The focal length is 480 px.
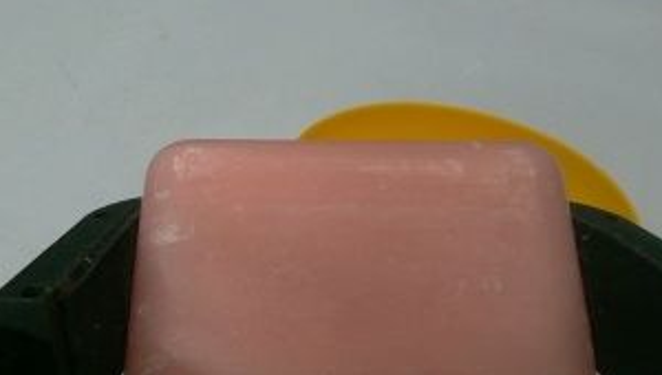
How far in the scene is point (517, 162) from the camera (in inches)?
3.38

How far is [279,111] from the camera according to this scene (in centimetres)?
29.0

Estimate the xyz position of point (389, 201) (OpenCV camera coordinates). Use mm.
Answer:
(10, 3, 83)

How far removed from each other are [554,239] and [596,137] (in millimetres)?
203

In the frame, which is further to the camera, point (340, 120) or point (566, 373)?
point (340, 120)

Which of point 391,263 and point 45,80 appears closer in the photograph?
point 391,263

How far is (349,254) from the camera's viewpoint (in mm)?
79

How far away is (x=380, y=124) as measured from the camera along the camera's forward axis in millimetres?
209

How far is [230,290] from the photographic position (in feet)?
0.25

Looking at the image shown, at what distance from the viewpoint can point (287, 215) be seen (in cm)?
8.1

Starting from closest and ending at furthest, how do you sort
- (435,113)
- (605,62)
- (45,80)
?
(435,113)
(605,62)
(45,80)

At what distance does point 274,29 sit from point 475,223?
0.29 metres

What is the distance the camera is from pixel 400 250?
3.14 inches

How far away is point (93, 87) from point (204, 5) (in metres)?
0.10

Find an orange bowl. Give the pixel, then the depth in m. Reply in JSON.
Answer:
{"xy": [601, 188], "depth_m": 0.178}

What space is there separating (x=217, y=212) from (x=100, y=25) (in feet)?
1.15

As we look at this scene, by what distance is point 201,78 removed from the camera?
12.45 inches

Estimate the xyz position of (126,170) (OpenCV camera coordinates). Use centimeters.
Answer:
(-12.1, -1.0, 27.7)
